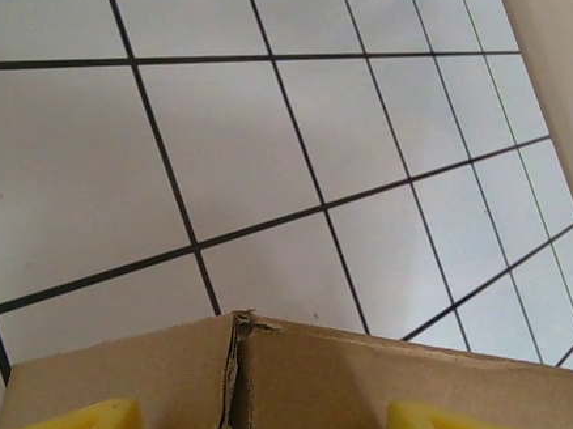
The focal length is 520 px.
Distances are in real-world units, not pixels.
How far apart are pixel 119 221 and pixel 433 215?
0.26 metres

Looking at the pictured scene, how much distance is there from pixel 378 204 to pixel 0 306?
249 mm

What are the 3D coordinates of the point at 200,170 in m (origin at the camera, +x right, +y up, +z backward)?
(-0.045, 0.023, -0.272)

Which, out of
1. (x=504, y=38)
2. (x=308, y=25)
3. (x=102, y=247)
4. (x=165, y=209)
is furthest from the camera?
(x=504, y=38)

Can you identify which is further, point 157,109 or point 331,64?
point 331,64

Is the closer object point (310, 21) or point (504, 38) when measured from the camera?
point (310, 21)

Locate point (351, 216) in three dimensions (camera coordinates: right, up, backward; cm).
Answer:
(4.2, -0.2, -34.1)

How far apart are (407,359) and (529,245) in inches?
17.46

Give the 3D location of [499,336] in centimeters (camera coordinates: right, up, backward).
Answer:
(17.1, -9.9, -42.3)

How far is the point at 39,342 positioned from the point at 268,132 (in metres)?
0.17

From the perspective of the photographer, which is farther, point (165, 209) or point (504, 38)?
point (504, 38)

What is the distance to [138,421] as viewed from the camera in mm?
88

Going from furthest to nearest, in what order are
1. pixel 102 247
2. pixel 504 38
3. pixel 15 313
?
pixel 504 38 → pixel 102 247 → pixel 15 313

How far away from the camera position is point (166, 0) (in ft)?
0.94

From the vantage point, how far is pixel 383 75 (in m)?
0.41

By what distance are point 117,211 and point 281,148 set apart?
0.384 ft

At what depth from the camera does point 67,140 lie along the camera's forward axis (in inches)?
8.98

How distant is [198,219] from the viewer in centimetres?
26.3

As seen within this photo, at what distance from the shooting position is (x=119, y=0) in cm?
26.6

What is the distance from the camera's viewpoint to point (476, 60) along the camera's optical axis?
1.719ft

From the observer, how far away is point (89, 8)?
25.3 cm

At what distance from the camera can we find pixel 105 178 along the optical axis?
0.23 meters

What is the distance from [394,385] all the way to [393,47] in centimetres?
37.6
